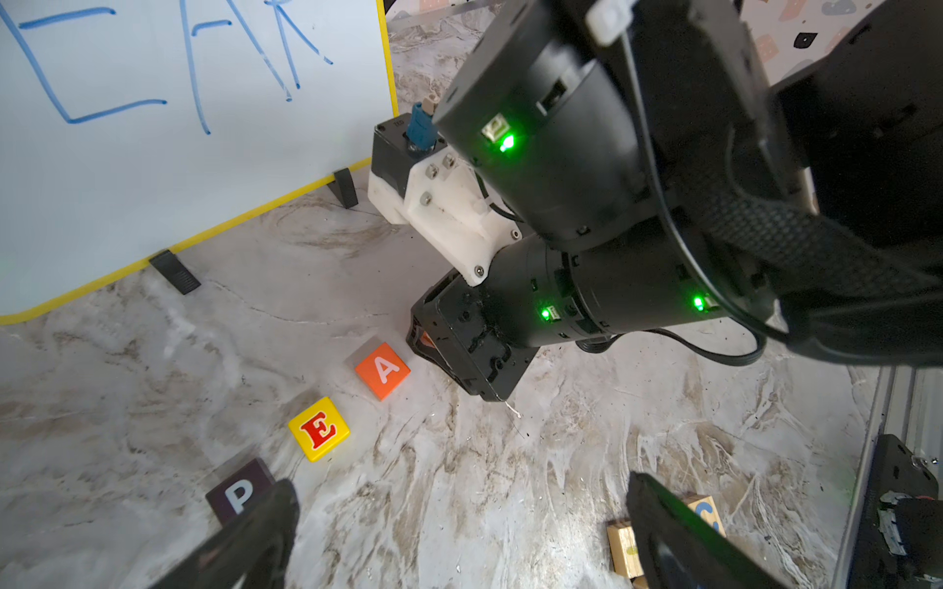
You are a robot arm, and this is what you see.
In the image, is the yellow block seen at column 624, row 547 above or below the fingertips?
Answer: below
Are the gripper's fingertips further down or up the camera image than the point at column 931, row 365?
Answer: down
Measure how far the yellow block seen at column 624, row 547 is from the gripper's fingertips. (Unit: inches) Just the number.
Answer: 8.9
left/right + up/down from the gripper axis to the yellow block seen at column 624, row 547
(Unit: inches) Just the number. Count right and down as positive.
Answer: (4.6, 6.8)
